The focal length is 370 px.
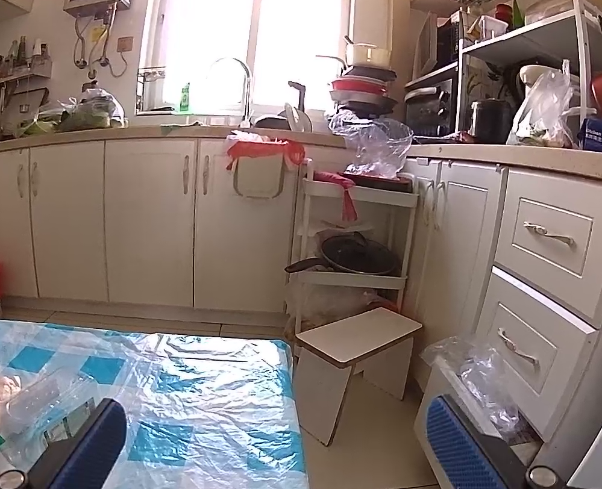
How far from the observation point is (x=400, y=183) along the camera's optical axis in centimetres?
113.5

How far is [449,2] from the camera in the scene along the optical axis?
1413 millimetres

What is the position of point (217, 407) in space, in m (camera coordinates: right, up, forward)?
(-0.088, -0.171, 0.359)

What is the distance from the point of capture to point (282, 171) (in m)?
1.233

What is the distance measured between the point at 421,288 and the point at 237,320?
73.3 centimetres

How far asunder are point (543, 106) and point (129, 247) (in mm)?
1405

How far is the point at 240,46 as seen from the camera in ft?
5.807

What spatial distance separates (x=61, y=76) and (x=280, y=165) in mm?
1474

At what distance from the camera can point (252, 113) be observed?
1719 millimetres

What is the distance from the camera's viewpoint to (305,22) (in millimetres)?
1762

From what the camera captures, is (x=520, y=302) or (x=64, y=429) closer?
(x=64, y=429)

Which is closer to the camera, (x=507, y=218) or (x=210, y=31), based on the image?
(x=507, y=218)

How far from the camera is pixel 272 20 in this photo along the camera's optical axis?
5.745 feet

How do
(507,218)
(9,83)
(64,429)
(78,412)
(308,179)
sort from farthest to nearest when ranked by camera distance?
(9,83) > (308,179) > (507,218) > (78,412) > (64,429)

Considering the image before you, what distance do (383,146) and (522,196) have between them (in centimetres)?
47.6

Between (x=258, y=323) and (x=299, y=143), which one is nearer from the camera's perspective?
(x=299, y=143)

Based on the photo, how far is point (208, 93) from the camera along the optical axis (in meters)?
1.770

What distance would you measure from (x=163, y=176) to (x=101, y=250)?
395 millimetres

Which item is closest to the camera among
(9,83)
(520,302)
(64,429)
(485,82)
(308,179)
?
(64,429)

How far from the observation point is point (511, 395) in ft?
1.938

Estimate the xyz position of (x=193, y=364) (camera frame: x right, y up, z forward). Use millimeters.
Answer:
(-135, -148, 434)

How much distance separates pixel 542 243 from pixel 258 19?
5.910 ft

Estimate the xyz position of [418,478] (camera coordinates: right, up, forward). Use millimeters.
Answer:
(302, -559, 745)
